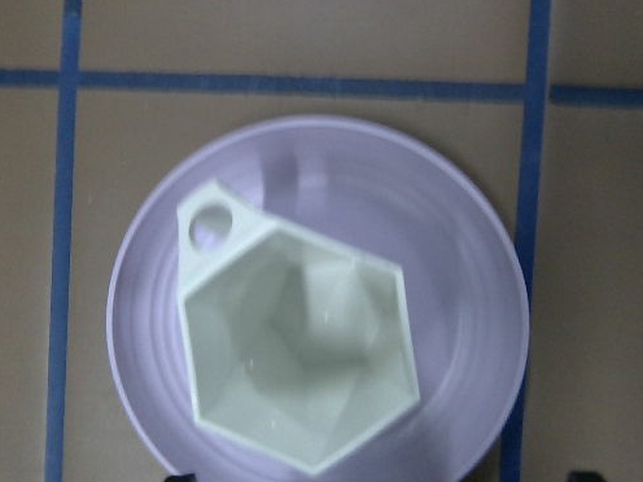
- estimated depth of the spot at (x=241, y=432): 216 millimetres
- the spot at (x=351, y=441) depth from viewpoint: 210 millimetres
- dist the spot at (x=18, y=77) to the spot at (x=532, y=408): 318 millimetres
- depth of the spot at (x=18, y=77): 326 millimetres
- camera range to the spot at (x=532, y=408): 295 millimetres
